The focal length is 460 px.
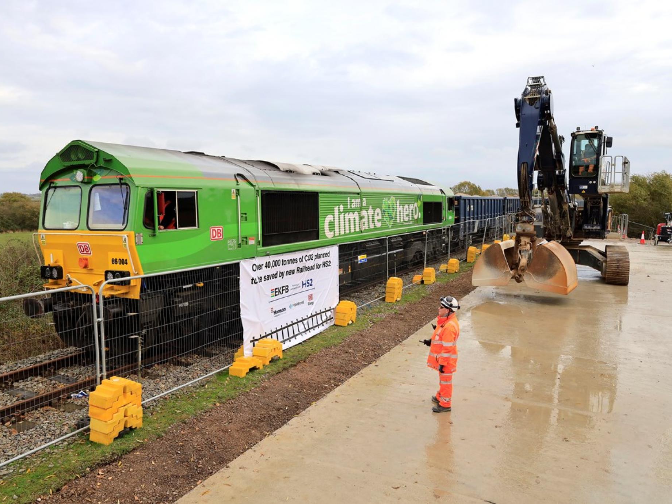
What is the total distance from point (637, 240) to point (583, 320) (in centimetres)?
2163

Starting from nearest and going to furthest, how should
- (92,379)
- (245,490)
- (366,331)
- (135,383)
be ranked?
(245,490) → (135,383) → (92,379) → (366,331)

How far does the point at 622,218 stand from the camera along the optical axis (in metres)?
29.5

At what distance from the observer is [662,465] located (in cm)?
432

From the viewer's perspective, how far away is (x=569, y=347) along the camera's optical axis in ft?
25.6

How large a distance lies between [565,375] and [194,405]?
16.5ft

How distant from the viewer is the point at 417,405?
5.52m

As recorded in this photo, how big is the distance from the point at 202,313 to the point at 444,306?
3570 millimetres

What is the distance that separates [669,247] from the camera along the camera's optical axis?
23279 mm

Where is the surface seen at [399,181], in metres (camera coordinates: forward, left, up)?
(15.32, -2.10, 2.35)

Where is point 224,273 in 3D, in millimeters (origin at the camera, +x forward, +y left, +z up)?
(7632, 1866, -357)

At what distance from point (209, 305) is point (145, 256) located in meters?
1.20

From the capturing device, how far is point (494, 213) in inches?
1033

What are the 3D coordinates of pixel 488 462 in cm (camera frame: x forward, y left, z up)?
(430, -142, -196)

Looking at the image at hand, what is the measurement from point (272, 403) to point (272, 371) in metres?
0.95

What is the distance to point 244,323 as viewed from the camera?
663 cm

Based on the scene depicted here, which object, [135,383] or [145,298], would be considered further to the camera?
[145,298]

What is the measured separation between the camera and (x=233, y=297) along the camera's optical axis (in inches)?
292

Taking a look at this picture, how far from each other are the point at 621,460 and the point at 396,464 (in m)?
2.12

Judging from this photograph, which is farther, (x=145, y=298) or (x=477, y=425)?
(x=145, y=298)

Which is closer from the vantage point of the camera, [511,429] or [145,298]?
[511,429]

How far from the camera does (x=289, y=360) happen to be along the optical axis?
7.02 meters

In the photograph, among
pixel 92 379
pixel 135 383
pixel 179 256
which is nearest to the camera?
pixel 135 383
